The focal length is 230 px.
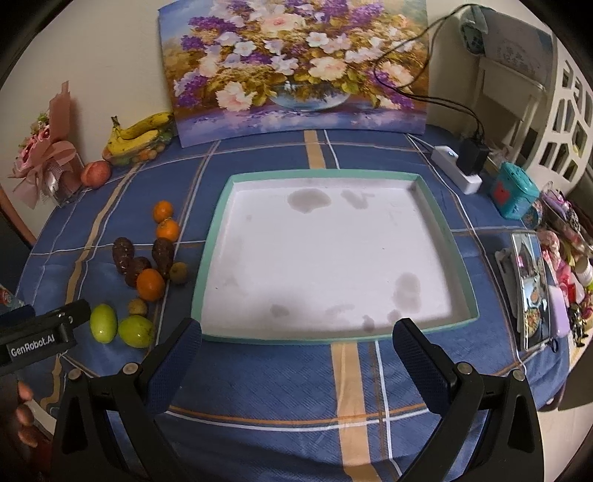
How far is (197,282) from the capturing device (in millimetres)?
213

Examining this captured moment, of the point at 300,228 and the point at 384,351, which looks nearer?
the point at 384,351

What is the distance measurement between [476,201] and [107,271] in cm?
62.0

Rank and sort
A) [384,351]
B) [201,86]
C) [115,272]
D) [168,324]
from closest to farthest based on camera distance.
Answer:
[384,351], [168,324], [115,272], [201,86]

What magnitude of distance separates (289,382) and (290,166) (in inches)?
12.06

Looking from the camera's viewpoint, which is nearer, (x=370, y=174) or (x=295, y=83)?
(x=370, y=174)

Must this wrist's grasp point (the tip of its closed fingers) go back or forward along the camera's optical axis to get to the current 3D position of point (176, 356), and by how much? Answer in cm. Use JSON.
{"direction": "back", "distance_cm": 5.5}

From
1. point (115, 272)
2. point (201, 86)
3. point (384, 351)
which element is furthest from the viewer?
point (201, 86)

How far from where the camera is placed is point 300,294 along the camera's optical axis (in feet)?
0.755

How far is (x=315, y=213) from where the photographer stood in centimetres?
29.2

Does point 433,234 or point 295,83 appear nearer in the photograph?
point 433,234

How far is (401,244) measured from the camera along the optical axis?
25.7cm

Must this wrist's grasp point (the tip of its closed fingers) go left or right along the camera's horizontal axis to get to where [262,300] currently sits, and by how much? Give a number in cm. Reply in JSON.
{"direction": "left", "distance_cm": 3.4}

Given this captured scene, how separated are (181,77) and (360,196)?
0.445 m

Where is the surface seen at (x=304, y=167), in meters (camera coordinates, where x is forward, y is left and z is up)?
(0.341, -0.015, 0.138)

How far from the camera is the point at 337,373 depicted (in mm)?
184

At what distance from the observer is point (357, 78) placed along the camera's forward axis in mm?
348

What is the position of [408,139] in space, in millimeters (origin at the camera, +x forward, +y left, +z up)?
(412, -253, 256)

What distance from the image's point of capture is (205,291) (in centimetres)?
23.2

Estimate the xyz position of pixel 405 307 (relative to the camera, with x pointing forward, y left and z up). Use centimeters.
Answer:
(21.3, -11.5, -5.5)

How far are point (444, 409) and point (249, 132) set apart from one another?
20.39 inches

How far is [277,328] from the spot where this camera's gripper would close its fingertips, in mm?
91

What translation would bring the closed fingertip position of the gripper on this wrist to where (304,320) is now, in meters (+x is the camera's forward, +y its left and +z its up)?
(0.085, -0.007, -0.027)

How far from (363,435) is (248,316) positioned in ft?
0.532

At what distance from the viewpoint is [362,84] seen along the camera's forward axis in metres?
0.358

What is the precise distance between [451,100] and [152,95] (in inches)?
30.97

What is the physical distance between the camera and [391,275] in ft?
0.772
